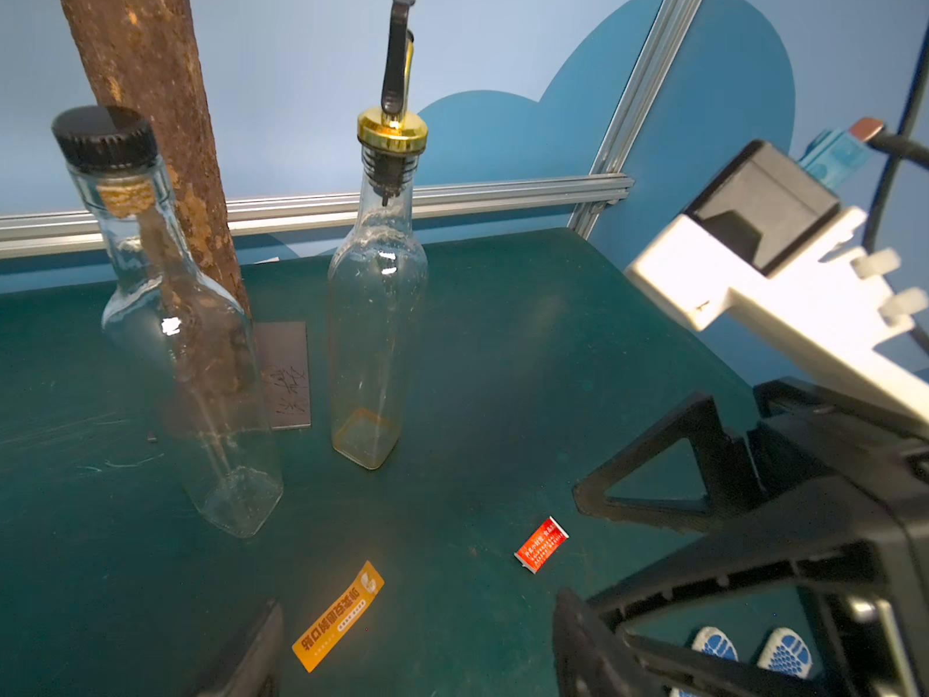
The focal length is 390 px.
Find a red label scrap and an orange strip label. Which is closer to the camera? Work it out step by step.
Red label scrap: pixel (539, 547), depth ≈ 33.8 cm
Orange strip label: pixel (329, 627), depth ≈ 28.1 cm
Comparison: 28.1 < 33.8
Closer to the camera: orange strip label
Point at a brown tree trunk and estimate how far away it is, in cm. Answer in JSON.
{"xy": [134, 33], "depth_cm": 18.7}
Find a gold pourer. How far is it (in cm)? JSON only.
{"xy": [391, 131], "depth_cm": 18.6}
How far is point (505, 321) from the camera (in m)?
0.519
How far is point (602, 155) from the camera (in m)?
0.656
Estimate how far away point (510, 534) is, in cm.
34.3
